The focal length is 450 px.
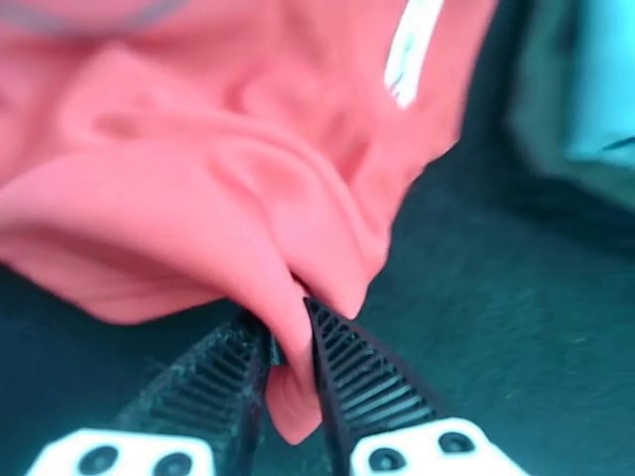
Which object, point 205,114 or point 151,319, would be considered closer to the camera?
point 205,114

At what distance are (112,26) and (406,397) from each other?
0.135 metres

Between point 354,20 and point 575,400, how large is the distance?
174mm

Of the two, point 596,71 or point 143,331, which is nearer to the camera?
point 596,71

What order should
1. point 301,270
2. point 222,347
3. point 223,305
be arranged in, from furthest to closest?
1. point 223,305
2. point 301,270
3. point 222,347

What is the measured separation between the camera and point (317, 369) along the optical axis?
110 millimetres

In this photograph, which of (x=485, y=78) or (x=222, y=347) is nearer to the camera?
(x=222, y=347)

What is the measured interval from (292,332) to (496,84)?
0.390 ft

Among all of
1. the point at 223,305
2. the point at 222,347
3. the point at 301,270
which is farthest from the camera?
the point at 223,305

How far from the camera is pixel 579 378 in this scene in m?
0.188

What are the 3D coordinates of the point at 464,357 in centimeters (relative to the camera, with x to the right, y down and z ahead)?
(6.1, 5.1, 18.2)

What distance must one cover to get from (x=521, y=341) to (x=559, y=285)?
0.027 m

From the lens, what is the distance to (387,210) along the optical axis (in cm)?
15.7

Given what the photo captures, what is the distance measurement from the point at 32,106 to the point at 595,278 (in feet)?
0.702

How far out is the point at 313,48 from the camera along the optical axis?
14.5 cm

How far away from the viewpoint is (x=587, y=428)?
7.52 inches

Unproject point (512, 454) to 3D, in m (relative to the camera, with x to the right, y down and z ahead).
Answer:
(0.084, 0.094, 0.191)

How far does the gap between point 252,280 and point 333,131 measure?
2.31 inches

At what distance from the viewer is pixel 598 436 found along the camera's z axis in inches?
7.56

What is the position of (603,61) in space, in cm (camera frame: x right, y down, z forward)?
(8.7, -5.1, 13.5)

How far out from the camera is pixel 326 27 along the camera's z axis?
14.3cm

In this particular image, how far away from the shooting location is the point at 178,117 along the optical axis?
0.140 m

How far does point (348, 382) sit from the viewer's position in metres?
0.096
